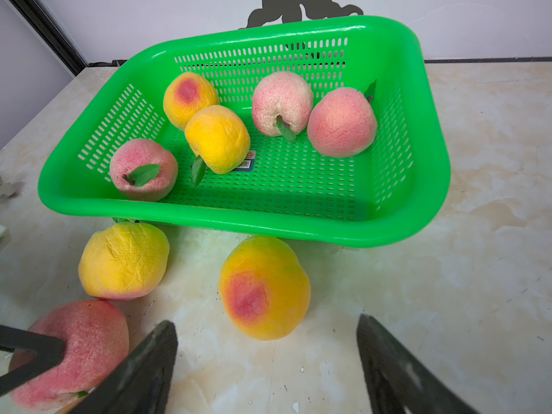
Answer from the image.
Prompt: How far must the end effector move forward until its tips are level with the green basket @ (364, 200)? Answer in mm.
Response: 172mm

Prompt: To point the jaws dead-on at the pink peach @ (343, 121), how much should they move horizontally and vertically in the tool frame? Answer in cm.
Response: right 8cm and up 5cm

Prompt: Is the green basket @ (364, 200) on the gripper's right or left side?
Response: right

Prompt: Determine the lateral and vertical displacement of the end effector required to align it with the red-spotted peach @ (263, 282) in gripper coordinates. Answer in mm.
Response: left 3mm and down 39mm

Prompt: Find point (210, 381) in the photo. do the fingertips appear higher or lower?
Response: higher

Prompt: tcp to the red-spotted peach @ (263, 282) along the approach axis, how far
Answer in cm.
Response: 7cm

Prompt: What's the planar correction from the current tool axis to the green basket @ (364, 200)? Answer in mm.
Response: right 108mm and down 29mm

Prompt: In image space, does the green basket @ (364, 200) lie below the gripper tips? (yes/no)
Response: no

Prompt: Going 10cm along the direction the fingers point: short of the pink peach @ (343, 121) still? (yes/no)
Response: yes

